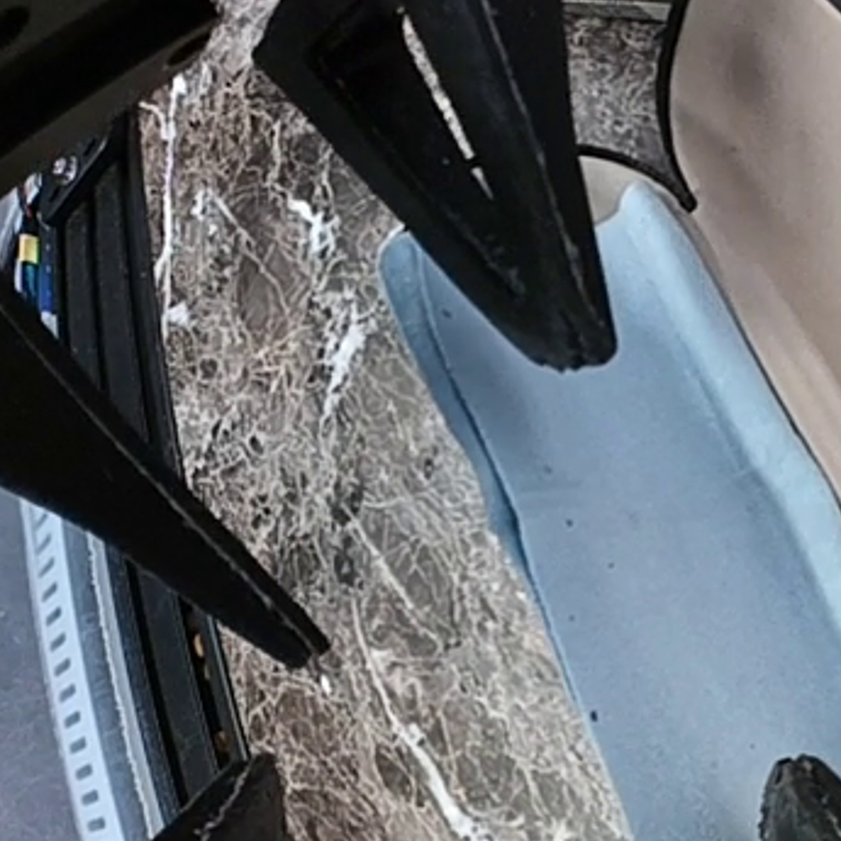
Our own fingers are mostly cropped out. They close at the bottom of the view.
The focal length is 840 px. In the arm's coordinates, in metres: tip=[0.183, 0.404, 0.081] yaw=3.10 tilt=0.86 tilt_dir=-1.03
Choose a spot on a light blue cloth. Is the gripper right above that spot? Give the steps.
Light blue cloth: pixel (666, 513)
Going straight down, the gripper lands at: (721, 719)
Offset right in the image ≈ 0.001 m
Offset up in the image ≈ 0.039 m
Image right, in the arm's axes = (cos(yaw), sin(yaw)) = (cos(3.10), sin(3.10)) = (-0.999, 0.042)
Image up, in the arm's axes = (-sin(yaw), cos(yaw)) = (-0.042, -0.999)
Move = offset right × image right + offset up × image up = 0.001 × (-0.999, 0.042) + 0.039 × (-0.042, -0.999) = (-0.003, -0.039) m
New position = tip + move = (0.183, 0.404) + (-0.003, -0.039) = (0.180, 0.365) m
Distance to move = √((-0.003)² + (-0.039)²) = 0.039 m
Lined up (within 0.02 m)? 0.039 ≥ 0.02, so no
